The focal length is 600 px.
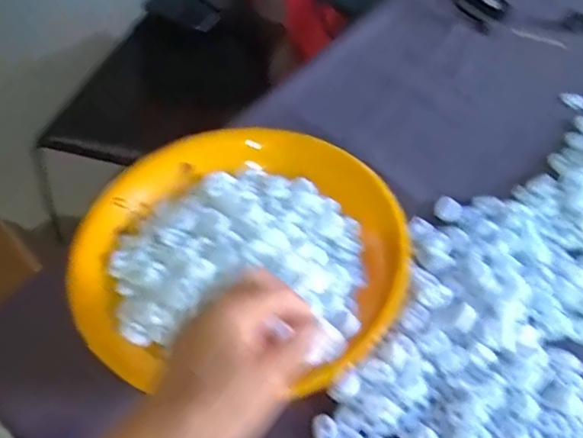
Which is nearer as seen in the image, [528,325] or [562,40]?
[528,325]

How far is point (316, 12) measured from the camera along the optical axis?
1.095m

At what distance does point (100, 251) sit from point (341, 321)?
0.639 ft

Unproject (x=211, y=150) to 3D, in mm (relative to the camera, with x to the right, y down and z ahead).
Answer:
(-69, -59, 520)

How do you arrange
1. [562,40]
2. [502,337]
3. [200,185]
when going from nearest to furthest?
1. [502,337]
2. [200,185]
3. [562,40]

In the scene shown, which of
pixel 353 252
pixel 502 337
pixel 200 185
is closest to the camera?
pixel 502 337

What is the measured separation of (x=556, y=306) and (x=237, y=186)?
263 mm

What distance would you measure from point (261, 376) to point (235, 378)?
0.015 meters

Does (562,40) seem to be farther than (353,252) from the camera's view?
Yes

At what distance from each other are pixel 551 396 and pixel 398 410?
0.338ft

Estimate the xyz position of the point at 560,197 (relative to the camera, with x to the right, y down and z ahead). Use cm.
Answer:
(22.2, -1.8, 49.7)

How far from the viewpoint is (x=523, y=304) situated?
0.434 metres

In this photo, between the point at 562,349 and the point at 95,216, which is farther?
the point at 95,216

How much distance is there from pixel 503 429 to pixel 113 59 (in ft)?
2.739

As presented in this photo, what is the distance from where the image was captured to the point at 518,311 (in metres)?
0.431

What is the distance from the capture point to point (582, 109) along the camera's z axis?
0.576 meters

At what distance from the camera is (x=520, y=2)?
0.681 meters

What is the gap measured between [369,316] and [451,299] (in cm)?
6.9

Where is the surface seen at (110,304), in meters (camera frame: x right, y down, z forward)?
(-0.131, 0.062, 0.437)

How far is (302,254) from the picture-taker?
439mm

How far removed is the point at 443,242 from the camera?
0.471 meters

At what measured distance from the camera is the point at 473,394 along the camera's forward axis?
395 millimetres

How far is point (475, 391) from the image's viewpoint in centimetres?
39.6
